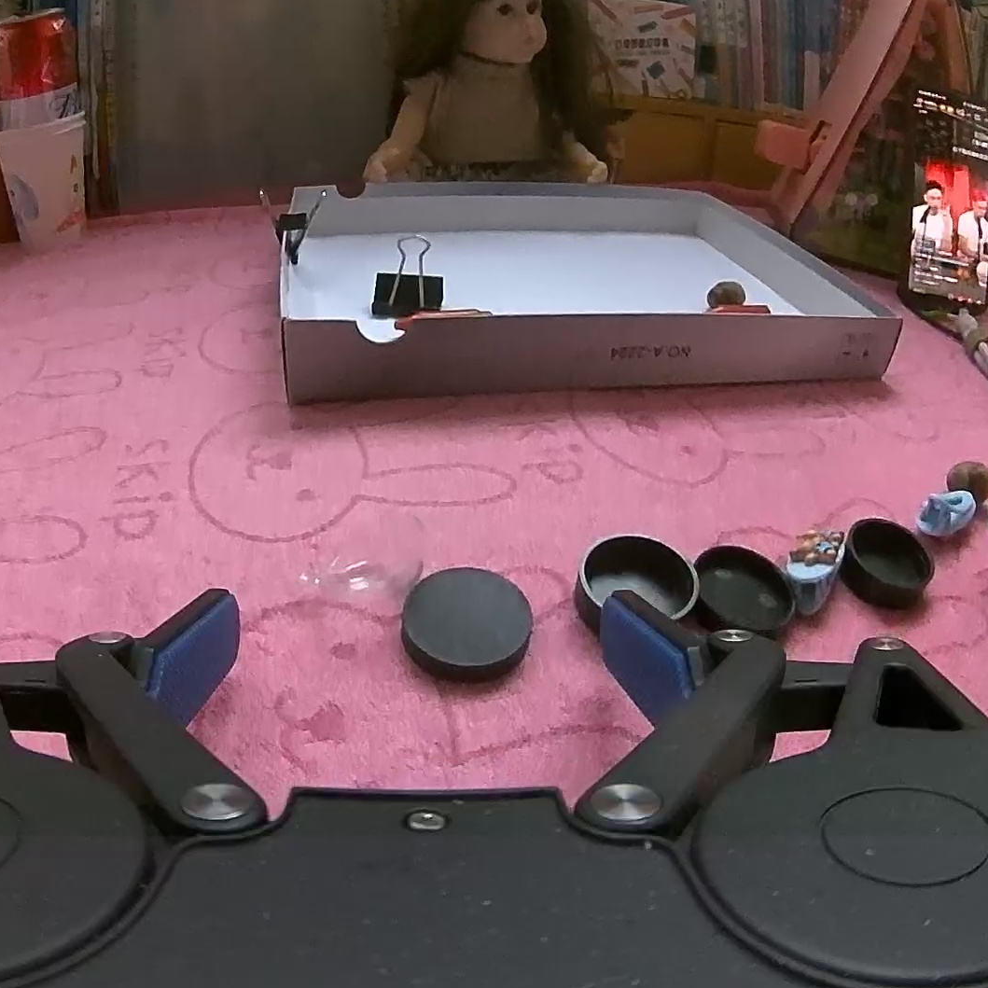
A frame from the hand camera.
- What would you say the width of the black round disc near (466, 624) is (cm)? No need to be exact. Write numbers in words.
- Three centimetres.
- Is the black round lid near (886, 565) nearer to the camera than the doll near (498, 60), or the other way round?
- The black round lid.
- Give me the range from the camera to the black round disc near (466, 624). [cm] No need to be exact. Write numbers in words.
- Seventeen centimetres.
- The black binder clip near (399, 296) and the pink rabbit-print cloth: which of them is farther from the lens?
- The black binder clip.
